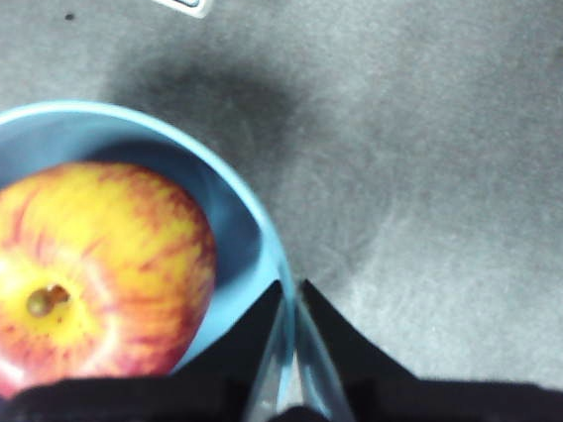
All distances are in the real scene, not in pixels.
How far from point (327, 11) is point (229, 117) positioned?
0.052 m

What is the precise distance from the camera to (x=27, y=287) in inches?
4.83

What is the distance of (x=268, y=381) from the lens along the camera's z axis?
0.093 m

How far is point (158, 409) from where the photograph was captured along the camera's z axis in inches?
2.12

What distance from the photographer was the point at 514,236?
0.517 feet

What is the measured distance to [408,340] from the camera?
6.78 inches

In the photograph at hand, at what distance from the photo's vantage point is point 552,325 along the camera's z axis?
0.161m

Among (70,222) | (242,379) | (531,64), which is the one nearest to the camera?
(242,379)

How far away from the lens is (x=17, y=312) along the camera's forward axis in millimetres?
123

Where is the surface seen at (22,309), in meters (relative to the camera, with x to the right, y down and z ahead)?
(-0.070, 0.027, 0.124)

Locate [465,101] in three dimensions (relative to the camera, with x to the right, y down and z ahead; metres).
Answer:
(0.063, -0.038, 0.152)

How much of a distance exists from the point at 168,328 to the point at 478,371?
118 millimetres

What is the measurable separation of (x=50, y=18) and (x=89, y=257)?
11.2 centimetres

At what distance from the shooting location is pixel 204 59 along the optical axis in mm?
167

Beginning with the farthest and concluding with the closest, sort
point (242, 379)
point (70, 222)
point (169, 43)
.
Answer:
point (169, 43) > point (70, 222) > point (242, 379)

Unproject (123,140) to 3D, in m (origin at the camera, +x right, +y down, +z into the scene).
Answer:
(-0.053, -0.024, 0.152)

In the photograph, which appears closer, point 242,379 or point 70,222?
point 242,379

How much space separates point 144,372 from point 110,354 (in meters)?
0.011

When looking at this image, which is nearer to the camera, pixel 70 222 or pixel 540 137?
pixel 70 222

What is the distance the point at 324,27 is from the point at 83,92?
9.7 cm

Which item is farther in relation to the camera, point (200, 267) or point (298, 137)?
point (298, 137)

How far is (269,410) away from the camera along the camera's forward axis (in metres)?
0.099

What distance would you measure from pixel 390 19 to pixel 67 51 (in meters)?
0.123
